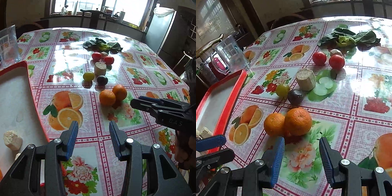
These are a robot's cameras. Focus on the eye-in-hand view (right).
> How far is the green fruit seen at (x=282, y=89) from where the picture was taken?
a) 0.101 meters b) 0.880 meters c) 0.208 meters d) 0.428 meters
c
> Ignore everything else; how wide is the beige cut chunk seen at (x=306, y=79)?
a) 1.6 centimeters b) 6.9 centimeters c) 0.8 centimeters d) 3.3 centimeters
d
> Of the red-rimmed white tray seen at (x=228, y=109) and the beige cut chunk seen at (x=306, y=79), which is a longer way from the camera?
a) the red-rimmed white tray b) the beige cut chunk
a
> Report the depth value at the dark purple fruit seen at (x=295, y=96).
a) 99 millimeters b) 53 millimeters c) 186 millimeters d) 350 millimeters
c
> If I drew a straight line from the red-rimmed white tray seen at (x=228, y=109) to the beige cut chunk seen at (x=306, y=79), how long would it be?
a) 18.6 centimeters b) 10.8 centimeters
a
